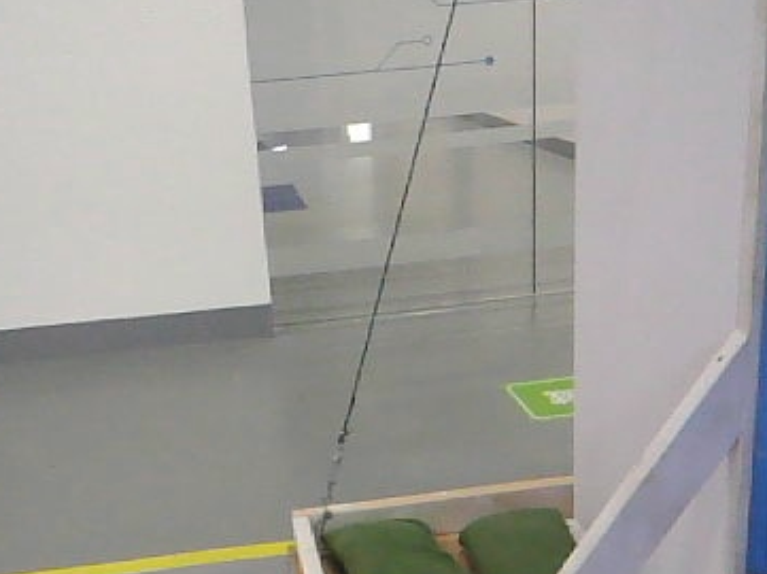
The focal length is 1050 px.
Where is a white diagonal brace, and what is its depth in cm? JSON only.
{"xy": [704, 426], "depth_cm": 129.6}
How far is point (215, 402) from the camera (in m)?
2.85
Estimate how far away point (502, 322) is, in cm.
333.1
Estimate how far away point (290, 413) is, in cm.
274.3
